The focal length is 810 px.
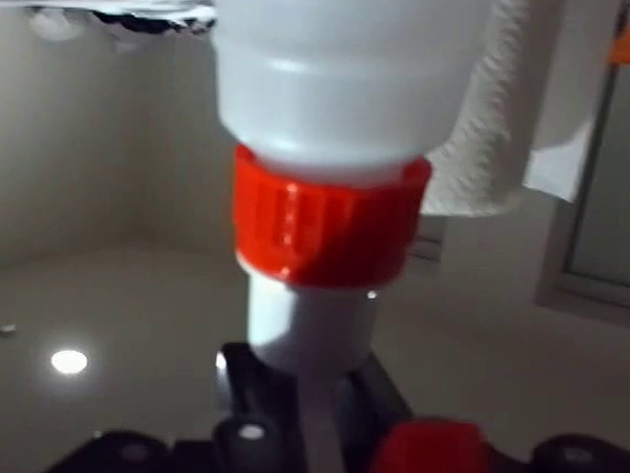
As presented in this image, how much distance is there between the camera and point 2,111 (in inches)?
153.06

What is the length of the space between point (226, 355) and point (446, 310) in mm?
4879

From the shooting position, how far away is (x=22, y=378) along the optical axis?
10.099 feet

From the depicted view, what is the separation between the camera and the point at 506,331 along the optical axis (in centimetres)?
476.1

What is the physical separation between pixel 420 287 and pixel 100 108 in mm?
2141

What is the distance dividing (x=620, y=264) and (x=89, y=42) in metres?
2.99

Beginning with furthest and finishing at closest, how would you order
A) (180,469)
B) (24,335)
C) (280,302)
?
(24,335)
(280,302)
(180,469)

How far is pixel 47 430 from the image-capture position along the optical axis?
2774 millimetres

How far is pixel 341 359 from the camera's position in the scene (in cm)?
15.1

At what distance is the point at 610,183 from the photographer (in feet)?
14.88

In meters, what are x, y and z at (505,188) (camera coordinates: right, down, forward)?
(0.121, -0.030, 0.572)

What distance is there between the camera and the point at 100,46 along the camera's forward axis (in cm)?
431.5

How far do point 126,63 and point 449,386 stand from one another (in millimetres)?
2424

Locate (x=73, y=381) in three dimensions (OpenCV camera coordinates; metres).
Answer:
(-0.963, 0.581, 3.147)

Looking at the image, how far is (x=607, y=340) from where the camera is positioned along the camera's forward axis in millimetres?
4477

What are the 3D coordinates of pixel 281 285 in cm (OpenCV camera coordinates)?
(-0.6, 0.9, 14.3)

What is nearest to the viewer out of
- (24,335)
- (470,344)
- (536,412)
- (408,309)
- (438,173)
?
(438,173)

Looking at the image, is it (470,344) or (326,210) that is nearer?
(326,210)

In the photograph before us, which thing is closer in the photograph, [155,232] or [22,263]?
[22,263]

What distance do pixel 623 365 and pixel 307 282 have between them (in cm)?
460.5

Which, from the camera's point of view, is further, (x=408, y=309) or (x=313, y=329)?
(x=408, y=309)

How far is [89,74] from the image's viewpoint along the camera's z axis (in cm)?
430.2

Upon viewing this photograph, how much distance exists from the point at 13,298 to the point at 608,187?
305.8 centimetres
